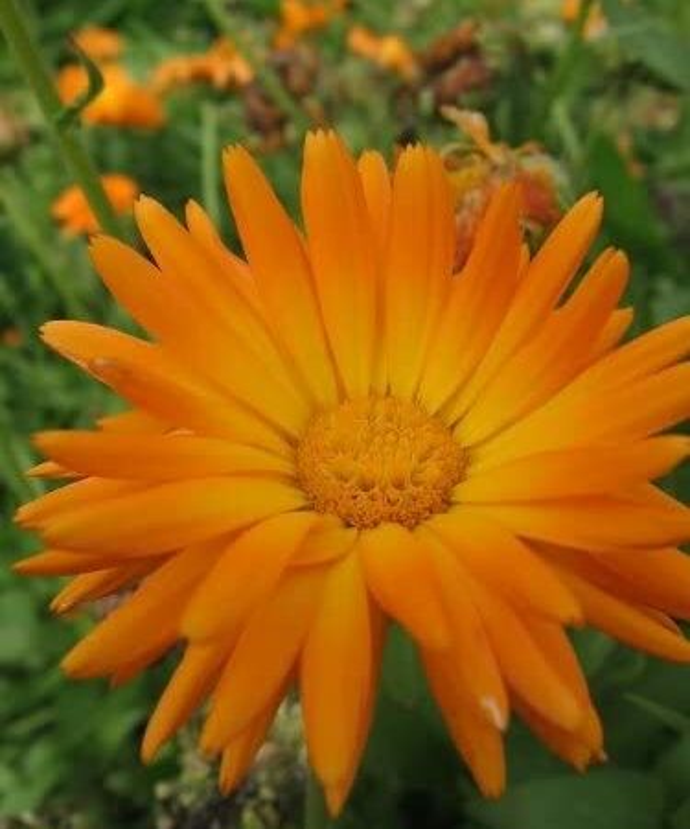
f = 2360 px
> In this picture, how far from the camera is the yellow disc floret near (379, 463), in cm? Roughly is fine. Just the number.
24
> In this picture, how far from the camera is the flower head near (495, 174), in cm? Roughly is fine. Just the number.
28
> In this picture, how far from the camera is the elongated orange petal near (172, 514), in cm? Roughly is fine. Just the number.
22
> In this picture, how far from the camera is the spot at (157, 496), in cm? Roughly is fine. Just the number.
22
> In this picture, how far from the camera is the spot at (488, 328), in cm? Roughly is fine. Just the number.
24
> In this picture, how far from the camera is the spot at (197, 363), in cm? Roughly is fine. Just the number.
24
